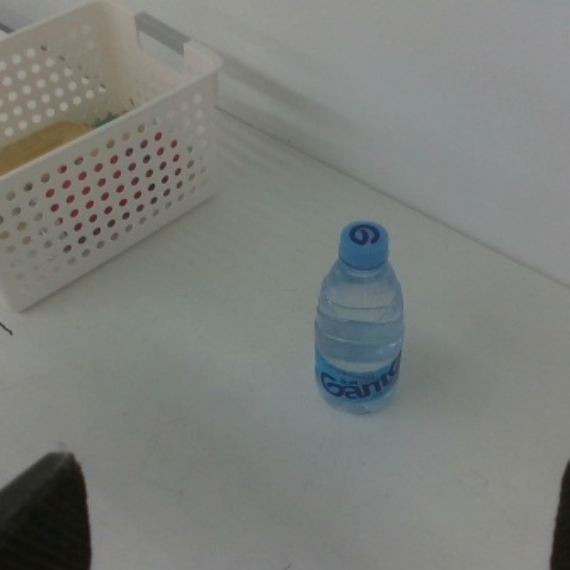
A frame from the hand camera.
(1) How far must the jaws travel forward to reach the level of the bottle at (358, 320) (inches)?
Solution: 14.9
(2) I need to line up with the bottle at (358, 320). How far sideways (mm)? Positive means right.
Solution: 45
